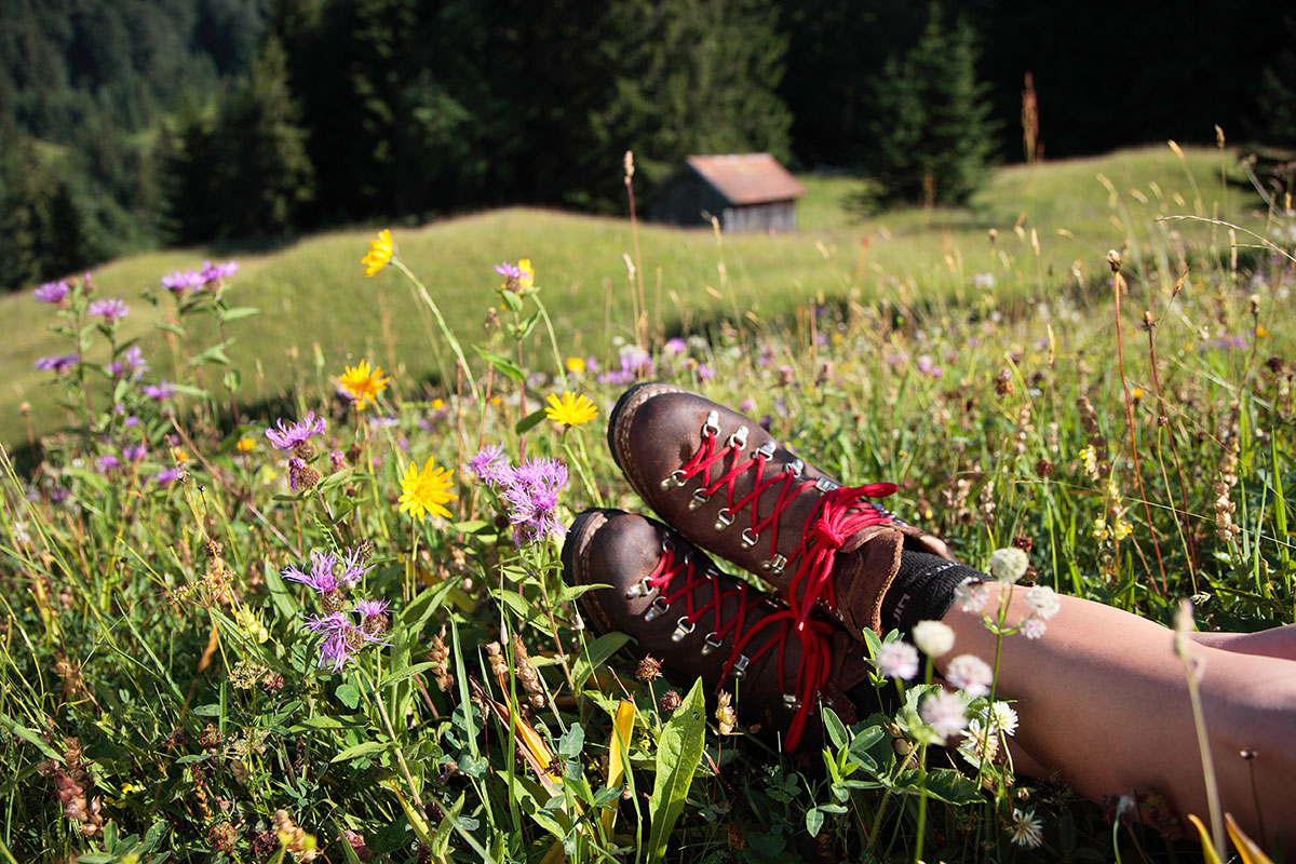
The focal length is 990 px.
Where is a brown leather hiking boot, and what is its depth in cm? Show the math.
Position in the image: (760, 502)
Endpoints: (613, 409), (888, 583)
Apparent size = √((888 - 613)² + (583 - 409)²) = 325 px
Real size ≈ 27.7 cm
Distance from the camera = focal length × real size / apparent size = 990 × 27.7 / 325 = 84.4 cm
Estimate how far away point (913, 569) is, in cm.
71.7
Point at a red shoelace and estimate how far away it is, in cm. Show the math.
Position in the image: (788, 485)
Endpoints: (698, 448), (835, 550)
Apparent size = √((835 - 698)² + (550 - 448)²) = 171 px
Real size ≈ 13.5 cm
Distance from the camera = focal length × real size / apparent size = 990 × 13.5 / 171 = 78.2 cm
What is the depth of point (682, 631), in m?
0.796
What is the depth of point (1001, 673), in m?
0.648
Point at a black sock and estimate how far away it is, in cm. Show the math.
Position in the image: (921, 590)
Endpoints: (882, 623), (957, 561)
Apparent size = √((957 - 882)² + (623 - 561)²) = 97 px
Real size ≈ 6.9 cm
Distance from the camera = focal length × real size / apparent size = 990 × 6.9 / 97 = 70.4 cm
